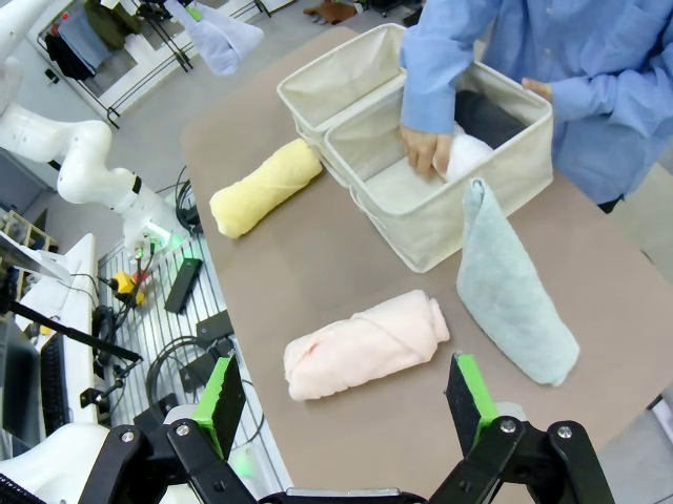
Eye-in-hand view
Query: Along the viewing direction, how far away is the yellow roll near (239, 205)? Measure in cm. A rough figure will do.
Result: It's roughly 67 centimeters from the lens.
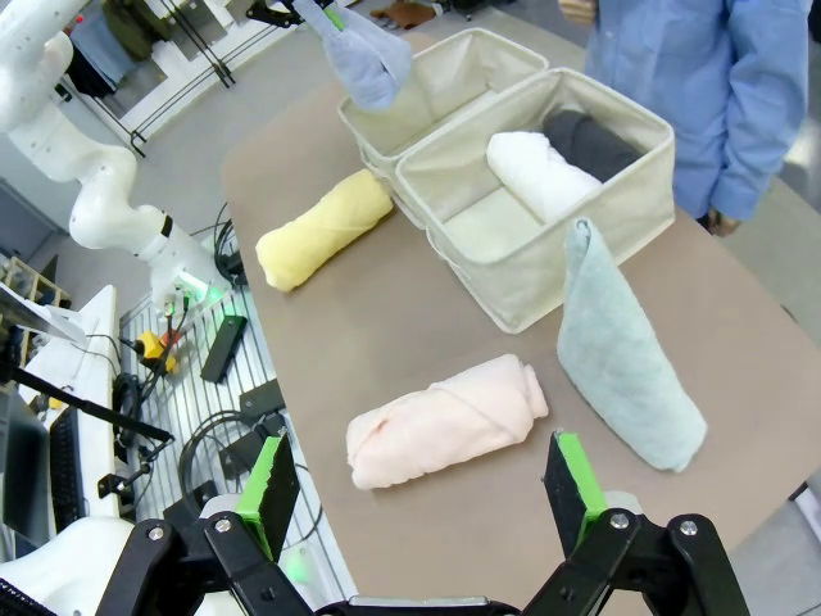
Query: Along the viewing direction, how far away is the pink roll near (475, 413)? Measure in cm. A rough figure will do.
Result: It's roughly 44 centimeters from the lens.
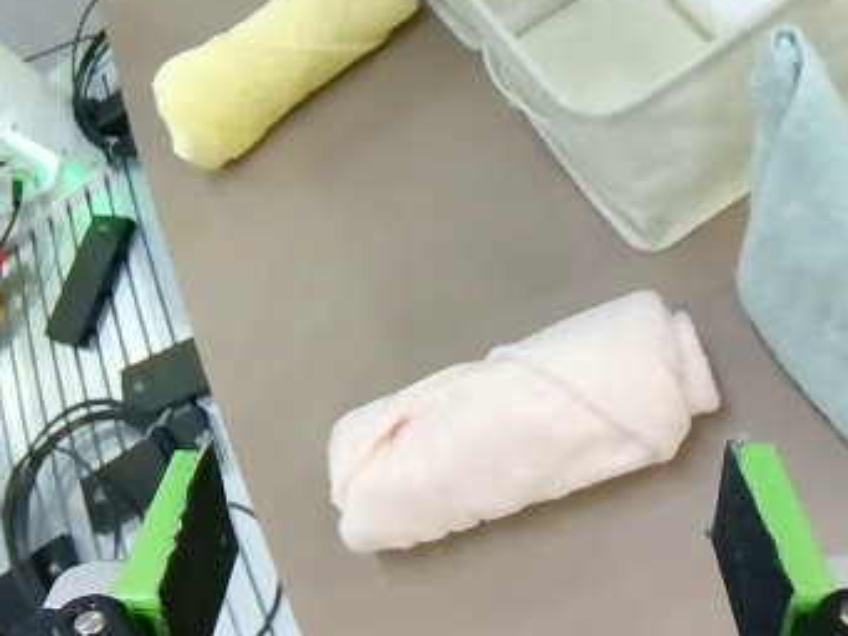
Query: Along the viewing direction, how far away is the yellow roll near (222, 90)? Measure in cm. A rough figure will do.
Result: It's roughly 67 centimeters from the lens.
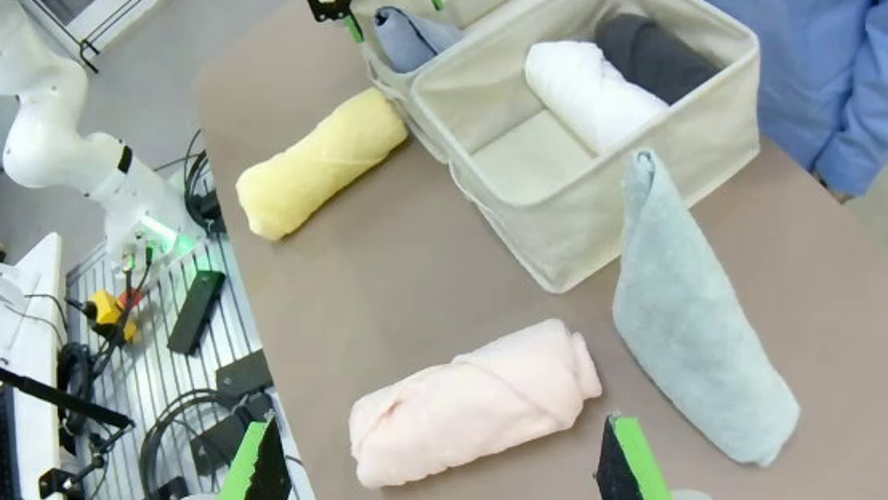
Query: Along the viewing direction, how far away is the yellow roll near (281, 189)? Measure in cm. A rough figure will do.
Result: It's roughly 67 centimeters from the lens.
